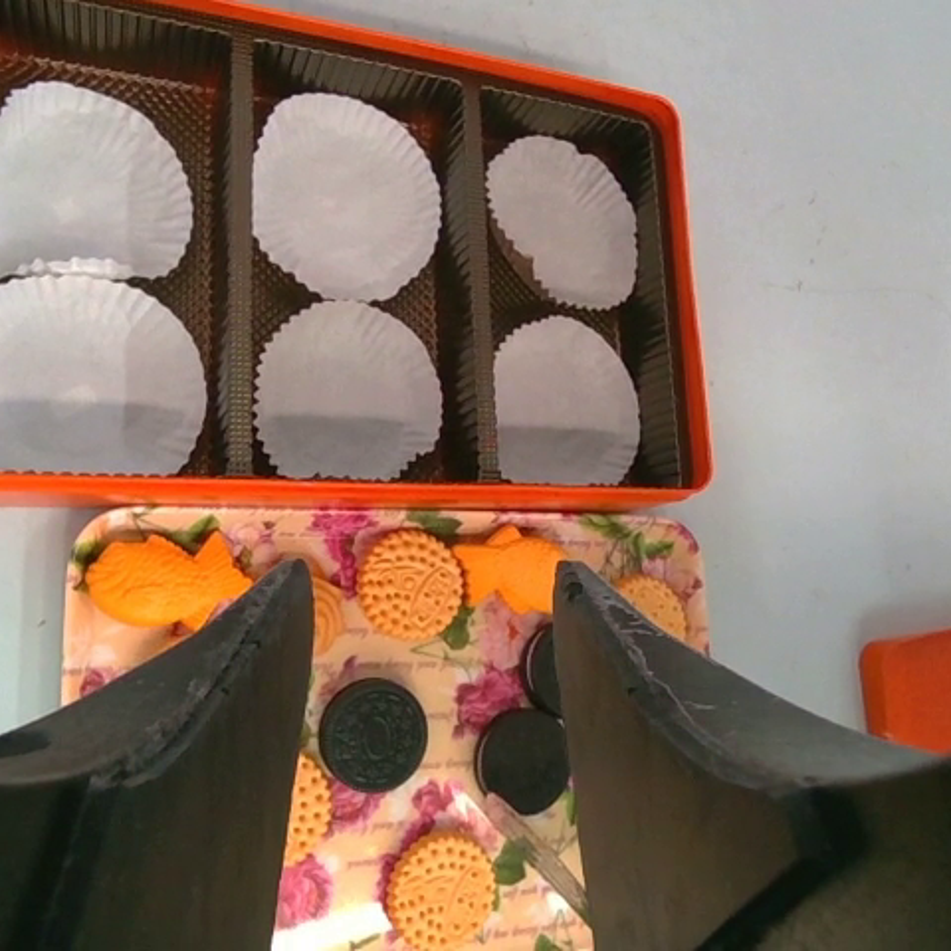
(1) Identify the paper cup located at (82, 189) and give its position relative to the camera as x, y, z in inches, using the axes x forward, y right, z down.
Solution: [14.0, -5.9, -4.8]
